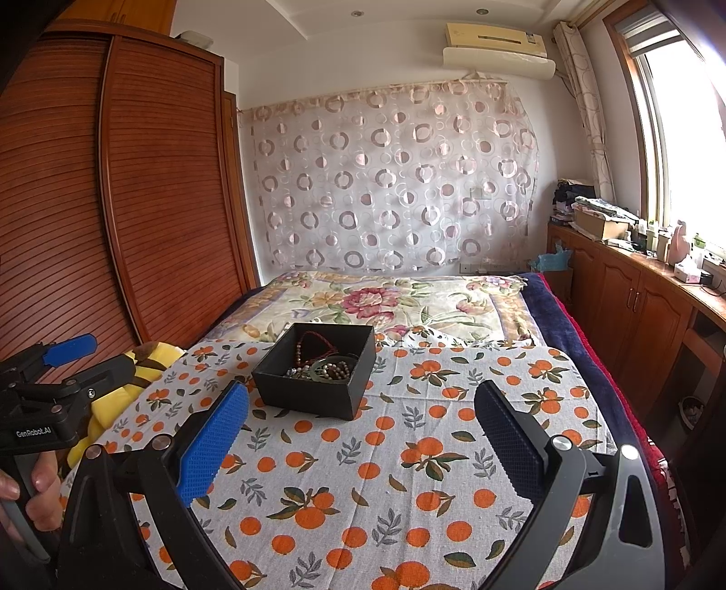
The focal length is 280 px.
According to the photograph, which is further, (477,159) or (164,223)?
(477,159)

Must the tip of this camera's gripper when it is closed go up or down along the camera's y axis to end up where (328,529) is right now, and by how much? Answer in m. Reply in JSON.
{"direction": "down", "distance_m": 0.154}

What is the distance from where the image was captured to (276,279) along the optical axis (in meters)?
1.54

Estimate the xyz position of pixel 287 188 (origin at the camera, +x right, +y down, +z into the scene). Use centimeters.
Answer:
(-60.3, -96.3, 208.5)

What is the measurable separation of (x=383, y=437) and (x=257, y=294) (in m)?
1.23

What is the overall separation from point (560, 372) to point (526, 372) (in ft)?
0.18

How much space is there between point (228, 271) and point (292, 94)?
1628 millimetres

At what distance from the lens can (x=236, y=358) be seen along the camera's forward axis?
1.463ft

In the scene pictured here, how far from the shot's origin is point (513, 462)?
0.229 feet

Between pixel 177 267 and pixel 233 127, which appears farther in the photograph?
pixel 233 127

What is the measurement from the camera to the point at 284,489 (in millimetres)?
222

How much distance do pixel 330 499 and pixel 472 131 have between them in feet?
7.18

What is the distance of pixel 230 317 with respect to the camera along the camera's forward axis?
1.08 meters

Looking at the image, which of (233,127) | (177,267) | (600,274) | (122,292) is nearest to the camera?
(122,292)

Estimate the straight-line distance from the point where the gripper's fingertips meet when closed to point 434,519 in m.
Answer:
0.16

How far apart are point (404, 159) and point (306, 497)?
2084 mm

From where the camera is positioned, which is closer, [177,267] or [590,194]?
[177,267]

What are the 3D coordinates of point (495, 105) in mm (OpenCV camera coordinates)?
(986, -1476, 1491)

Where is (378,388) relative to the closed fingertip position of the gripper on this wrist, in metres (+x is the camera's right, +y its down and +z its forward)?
(0.021, 0.070, 0.223)

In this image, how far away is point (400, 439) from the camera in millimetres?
270

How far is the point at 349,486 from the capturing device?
0.731ft

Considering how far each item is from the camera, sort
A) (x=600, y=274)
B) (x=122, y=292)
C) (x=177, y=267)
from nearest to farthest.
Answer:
(x=122, y=292) < (x=177, y=267) < (x=600, y=274)

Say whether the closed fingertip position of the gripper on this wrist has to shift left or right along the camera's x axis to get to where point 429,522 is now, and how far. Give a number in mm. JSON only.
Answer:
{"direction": "right", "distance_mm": 56}

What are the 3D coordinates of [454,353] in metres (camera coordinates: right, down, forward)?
(0.137, 0.070, 0.393)

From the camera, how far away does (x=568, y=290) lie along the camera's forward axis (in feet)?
4.87

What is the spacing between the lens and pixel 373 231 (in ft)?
6.93

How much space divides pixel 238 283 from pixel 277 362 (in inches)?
45.73
